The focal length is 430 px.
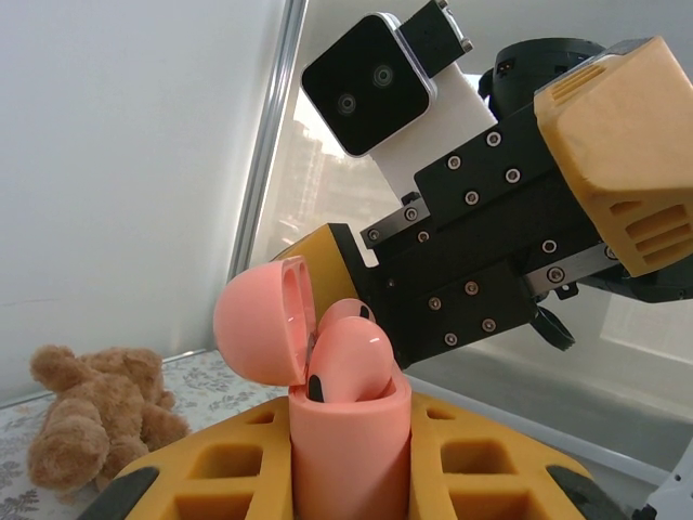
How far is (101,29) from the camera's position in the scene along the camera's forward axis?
0.61 meters

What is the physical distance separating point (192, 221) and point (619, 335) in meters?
0.81

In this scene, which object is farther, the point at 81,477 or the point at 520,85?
the point at 81,477

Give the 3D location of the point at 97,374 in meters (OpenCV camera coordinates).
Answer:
(-0.306, 0.143, 0.530)

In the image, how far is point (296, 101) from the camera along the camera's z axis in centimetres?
94.5

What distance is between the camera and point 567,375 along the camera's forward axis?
0.74 m

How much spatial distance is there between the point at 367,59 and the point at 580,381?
75.8 cm

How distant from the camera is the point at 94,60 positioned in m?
0.61

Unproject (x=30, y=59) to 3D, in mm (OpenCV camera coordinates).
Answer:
(-400, -259, 543)

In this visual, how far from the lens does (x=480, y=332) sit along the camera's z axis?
15.8 cm

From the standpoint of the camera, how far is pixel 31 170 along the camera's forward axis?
57.5 cm

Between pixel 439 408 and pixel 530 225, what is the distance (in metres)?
0.09

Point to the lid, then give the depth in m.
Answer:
(263,326), 0.066 m

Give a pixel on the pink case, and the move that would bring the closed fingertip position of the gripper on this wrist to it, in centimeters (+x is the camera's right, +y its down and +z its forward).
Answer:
[348,438], offset (-0.1, -0.9, -3.1)

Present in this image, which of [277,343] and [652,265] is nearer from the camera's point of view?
[277,343]

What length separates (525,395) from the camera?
30.26 inches

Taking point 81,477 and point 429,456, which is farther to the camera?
point 81,477

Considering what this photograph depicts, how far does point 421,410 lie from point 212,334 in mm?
971

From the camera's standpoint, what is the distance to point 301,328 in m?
0.08
